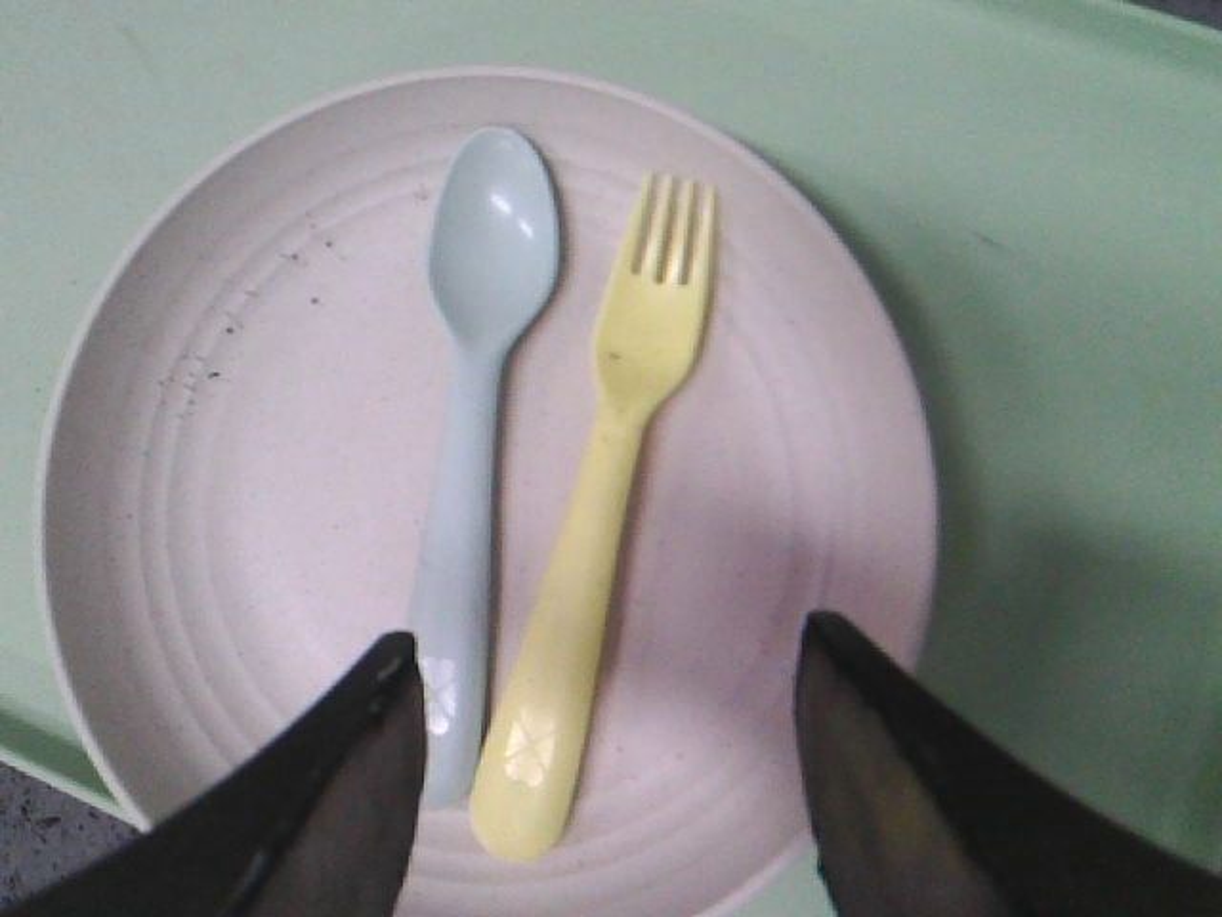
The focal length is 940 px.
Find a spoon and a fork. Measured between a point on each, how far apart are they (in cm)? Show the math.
Spoon: at (493, 256), depth ≈ 22.6 cm
Fork: at (659, 287), depth ≈ 22.6 cm
Difference in the image plane ≈ 4.1 cm
Depth difference = 22.6 − 22.6 = 0.0 cm
Distance = √(difference in the image plane² + depth difference²) = √(4.1² + 0.0²) = 4.1 cm
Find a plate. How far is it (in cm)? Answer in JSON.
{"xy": [243, 444], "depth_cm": 23.1}
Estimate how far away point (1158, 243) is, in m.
0.228
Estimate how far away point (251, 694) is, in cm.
22.0
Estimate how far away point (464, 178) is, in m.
0.229
